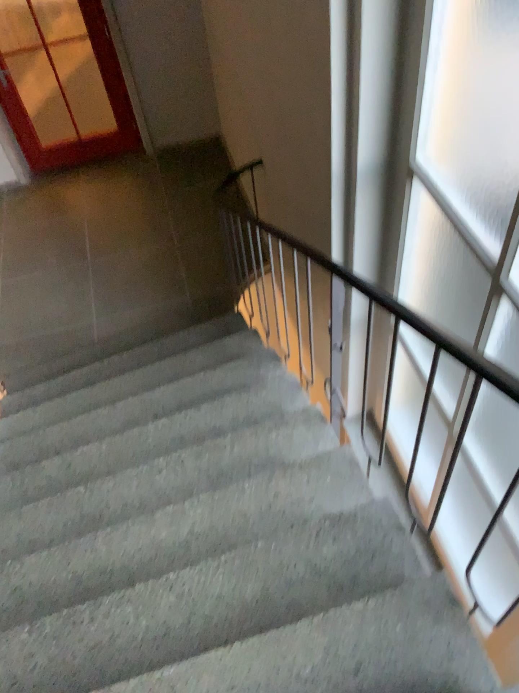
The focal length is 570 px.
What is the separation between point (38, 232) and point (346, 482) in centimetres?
387

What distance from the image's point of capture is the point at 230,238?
3.47 meters

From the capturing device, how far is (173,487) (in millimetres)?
2240

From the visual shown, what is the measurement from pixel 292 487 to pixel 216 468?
0.34 m

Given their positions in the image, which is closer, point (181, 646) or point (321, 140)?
point (181, 646)

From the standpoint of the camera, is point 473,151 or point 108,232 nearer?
point 473,151

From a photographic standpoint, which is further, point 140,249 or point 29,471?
point 140,249

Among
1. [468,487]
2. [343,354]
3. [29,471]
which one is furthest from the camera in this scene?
[343,354]

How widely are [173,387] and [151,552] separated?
104 centimetres

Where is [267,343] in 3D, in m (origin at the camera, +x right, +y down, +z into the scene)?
(0.05, 0.03, 3.18)

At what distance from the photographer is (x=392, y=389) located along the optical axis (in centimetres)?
219

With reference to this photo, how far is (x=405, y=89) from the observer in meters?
1.99

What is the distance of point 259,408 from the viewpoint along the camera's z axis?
8.73 feet

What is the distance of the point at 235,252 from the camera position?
3482 mm

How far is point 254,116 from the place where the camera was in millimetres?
3605

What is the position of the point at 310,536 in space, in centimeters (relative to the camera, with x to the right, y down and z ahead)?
(17, 65, 190)

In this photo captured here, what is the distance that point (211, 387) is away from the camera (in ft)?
9.40

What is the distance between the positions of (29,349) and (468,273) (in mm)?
3247

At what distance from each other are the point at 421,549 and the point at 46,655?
1.17 metres

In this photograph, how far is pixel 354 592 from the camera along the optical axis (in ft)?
5.48

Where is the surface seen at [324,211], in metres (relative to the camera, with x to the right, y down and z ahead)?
(0.31, -0.60, 2.68)

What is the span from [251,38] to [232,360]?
5.67ft

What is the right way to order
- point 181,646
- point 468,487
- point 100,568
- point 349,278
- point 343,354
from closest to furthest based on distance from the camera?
point 181,646 < point 100,568 < point 468,487 < point 349,278 < point 343,354
